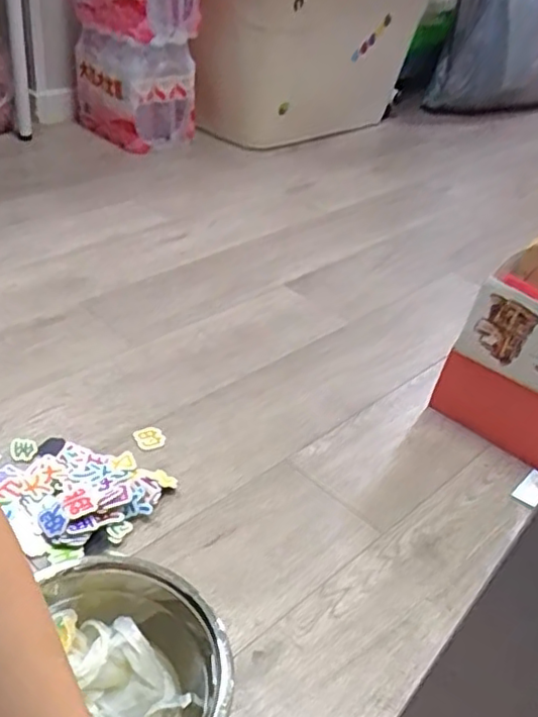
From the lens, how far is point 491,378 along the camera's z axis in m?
0.829

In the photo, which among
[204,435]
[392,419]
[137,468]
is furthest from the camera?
[392,419]

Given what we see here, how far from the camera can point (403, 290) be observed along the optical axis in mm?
1235

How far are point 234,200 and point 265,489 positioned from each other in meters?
0.781

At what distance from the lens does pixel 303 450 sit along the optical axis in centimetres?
78.6

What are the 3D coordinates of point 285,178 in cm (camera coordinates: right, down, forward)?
(3.0, -39.1, 149.7)

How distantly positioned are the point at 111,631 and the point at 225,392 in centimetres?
43.6

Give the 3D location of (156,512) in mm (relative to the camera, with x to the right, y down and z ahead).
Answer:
(-120, 165, 666)

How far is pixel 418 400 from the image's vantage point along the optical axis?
90.9 cm

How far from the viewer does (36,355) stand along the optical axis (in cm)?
87.8

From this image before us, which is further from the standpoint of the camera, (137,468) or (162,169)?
(162,169)

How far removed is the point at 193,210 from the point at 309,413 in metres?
0.644

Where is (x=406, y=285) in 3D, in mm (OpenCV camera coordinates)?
(247, -128, 1246)

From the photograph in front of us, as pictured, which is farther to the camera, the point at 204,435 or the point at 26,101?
the point at 26,101

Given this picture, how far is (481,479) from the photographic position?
80.3 centimetres

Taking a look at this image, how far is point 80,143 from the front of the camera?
1621 millimetres

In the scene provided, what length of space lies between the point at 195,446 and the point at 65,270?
1.650ft

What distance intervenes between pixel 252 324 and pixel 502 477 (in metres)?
0.425

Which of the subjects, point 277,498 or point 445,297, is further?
point 445,297

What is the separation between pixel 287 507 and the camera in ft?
2.330

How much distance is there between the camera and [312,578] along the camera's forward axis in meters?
0.631

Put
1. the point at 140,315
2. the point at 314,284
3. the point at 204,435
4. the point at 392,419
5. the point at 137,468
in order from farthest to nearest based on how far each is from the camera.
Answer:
the point at 314,284 > the point at 140,315 > the point at 392,419 > the point at 204,435 > the point at 137,468

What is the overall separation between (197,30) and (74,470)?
1218 mm
